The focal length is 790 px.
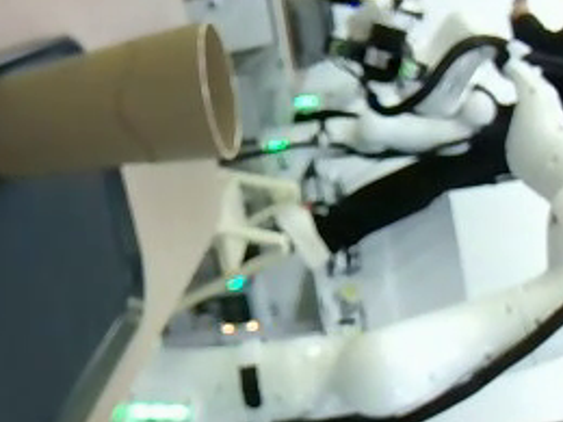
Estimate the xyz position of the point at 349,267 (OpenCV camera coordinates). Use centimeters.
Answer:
(22.2, 18.2, 255.8)

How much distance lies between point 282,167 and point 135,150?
1.928 metres

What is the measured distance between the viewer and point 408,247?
2520mm

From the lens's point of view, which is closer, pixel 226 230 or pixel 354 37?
pixel 354 37

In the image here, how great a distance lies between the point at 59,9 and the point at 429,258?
6.537ft

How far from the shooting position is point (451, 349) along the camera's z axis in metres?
0.929

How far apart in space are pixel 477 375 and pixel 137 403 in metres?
0.434

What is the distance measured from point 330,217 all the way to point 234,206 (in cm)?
34.4

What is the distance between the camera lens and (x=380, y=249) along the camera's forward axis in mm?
2539

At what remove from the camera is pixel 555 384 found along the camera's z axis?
130.81 inches

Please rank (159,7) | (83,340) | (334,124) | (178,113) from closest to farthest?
(178,113) < (83,340) < (159,7) < (334,124)

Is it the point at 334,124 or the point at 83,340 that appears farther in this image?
the point at 334,124

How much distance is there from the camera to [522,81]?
44.59 inches

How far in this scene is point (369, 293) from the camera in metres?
2.521

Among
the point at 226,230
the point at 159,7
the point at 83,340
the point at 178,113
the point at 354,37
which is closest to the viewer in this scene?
the point at 178,113

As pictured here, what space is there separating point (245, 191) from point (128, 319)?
1.624 m

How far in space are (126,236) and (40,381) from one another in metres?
0.212

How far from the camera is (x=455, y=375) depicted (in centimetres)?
92.8

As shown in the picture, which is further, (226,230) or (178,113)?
(226,230)

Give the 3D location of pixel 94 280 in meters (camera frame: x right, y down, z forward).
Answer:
(-0.151, 0.056, 0.626)

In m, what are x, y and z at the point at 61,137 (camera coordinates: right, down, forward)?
(-0.133, -0.045, 0.465)

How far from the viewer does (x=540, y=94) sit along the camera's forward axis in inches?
44.01

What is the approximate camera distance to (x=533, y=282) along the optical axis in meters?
0.965
